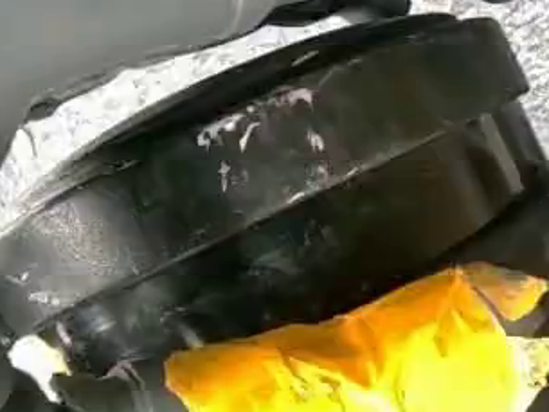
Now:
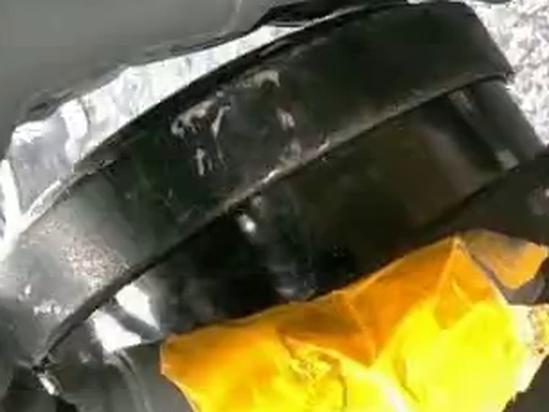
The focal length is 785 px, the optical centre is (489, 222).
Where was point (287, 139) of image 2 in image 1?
[314, 161]
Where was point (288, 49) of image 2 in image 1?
[320, 67]
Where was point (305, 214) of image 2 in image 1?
[322, 237]
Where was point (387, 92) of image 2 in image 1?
[416, 119]
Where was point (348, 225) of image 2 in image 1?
[363, 251]
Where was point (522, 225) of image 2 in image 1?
[528, 263]
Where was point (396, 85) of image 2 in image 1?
[425, 112]
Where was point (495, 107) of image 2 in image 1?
[514, 134]
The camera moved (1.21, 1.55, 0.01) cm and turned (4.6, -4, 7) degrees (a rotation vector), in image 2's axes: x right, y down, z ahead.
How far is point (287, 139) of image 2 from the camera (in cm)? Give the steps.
In image 1: (314, 161)
Lens distortion: small
With the camera's turn undone = (314, 161) rotated by (-4.6, 4, -7) degrees = (369, 243)
Shift in y = 243 - 139 = 104 px
Pixels from centre = 243 - 222 = 21 px
Depth = (focal length * move down - pixels from centre * move ahead) / shift = (785 * 1.55 - 21 * 0.01) / 104 = (1216.75 - 0.21) / 104 = 1216.54 / 104 = 11.7 cm
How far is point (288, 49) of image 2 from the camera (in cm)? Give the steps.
In image 1: (320, 67)
Lens distortion: small
With the camera's turn undone = (320, 67) rotated by (-4.6, 4, -7) degrees = (365, 151)
Shift in y = 151 - 49 = 102 px
Pixels from centre = 151 - 222 = -71 px
Depth = (focal length * move down - pixels from centre * move ahead) / shift = (785 * 1.55 - (-71) * 0.01) / 102 = (1216.75 - (-0.71)) / 102 = 1217.46 / 102 = 11.9 cm
